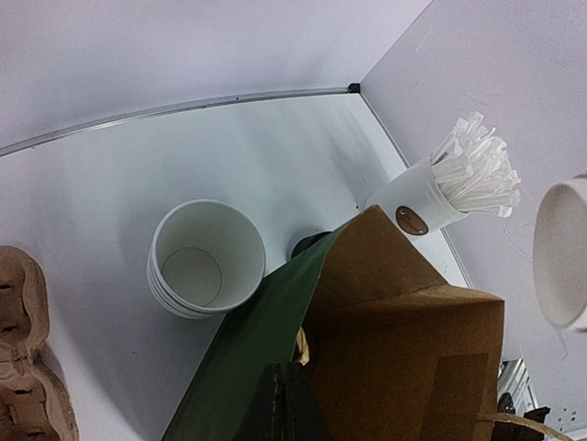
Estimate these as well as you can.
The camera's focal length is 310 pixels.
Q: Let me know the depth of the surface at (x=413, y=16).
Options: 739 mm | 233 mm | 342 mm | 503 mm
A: 503 mm
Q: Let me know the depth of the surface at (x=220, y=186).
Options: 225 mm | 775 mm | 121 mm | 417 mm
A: 417 mm
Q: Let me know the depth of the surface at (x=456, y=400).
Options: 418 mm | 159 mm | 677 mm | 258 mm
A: 159 mm
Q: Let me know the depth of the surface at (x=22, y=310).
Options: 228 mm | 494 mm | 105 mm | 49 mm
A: 228 mm
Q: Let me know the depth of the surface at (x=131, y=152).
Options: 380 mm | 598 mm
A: 380 mm
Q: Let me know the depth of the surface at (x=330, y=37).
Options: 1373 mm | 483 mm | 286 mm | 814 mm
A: 483 mm
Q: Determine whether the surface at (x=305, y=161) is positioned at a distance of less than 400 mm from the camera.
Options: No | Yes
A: No
